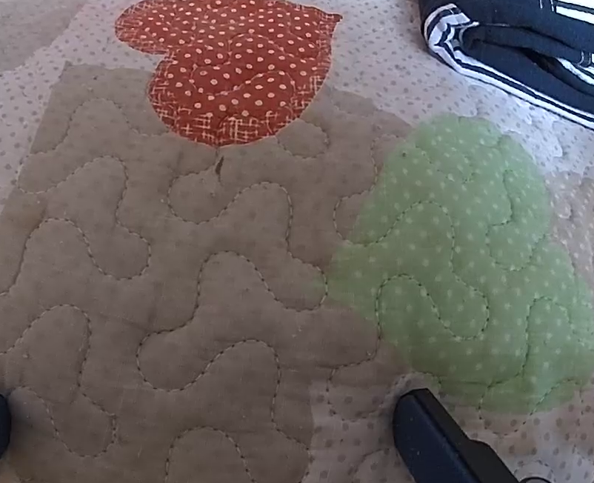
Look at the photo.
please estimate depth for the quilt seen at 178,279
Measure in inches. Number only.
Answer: 4.3
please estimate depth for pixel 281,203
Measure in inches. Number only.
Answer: 4.8
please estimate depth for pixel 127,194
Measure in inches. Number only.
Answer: 4.6
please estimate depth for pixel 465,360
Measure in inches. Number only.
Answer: 4.3
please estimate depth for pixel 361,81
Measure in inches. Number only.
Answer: 5.9
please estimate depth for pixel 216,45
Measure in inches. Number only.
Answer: 6.0
